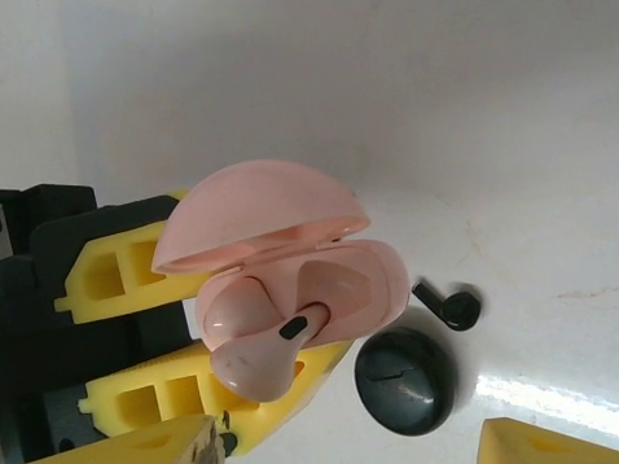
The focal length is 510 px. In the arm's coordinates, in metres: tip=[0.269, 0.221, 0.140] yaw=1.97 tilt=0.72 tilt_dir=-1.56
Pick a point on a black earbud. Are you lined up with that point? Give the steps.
Black earbud: pixel (448, 306)
Going straight down, the gripper lands at: (562, 295)
Error right in the image: about -0.043 m
Error up in the image: about -0.011 m
Image right, in the arm's axes = (cos(yaw), sin(yaw)) = (cos(1.97), sin(1.97)) = (-0.389, 0.921)
Image up, in the arm's axes = (-sin(yaw), cos(yaw)) = (-0.921, -0.389)
Move = error right * image right + error up * image up = -0.043 * (-0.389, 0.921) + (-0.011) * (-0.921, -0.389) = (0.027, -0.035) m
New position = tip + move = (0.269, 0.221) + (0.027, -0.035) = (0.296, 0.186) m
Distance to move = sqrt(0.027^2 + (-0.035)^2) = 0.044 m
Lined up (within 0.02 m)? 0.044 >= 0.02, so no
